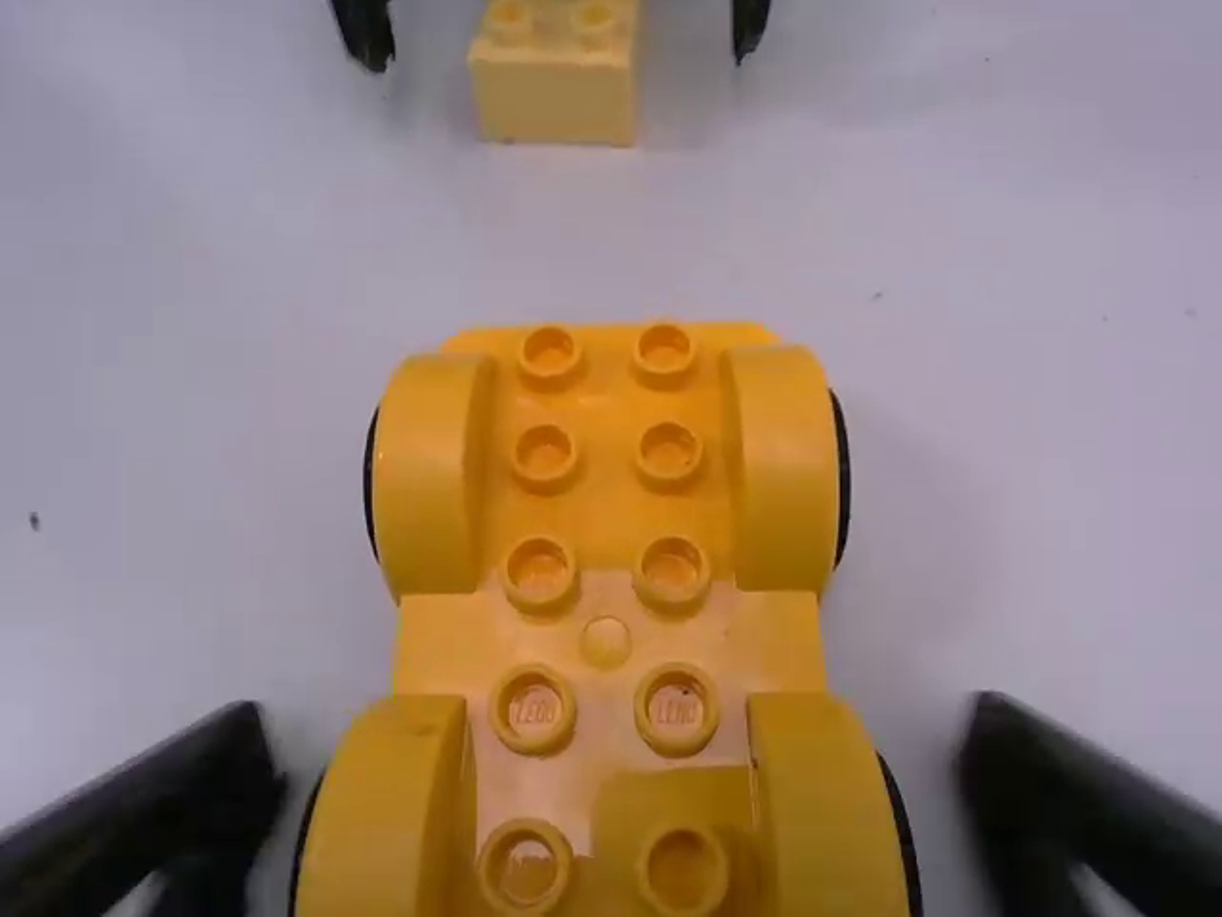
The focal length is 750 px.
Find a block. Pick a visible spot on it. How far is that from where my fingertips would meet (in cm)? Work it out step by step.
Where the fingertips would meet: pixel (618, 741), depth ~ 9.5 cm
Block: pixel (548, 62), depth ~ 14.2 cm
Forward = object depth - fingertip depth = 14.2 - 9.5 = 4.7 cm
Right of the fingertips ~ -1.3 cm
Down from the fingertips ~ -11.2 cm
Distance = sqrt(forward**2 + right**2 + down**2) = sqrt(4.7**2 + (-1.3)**2 + (-11.2)**2) = 12.2 cm
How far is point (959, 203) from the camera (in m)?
0.146
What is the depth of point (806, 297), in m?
0.137
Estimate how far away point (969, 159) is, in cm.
15.2
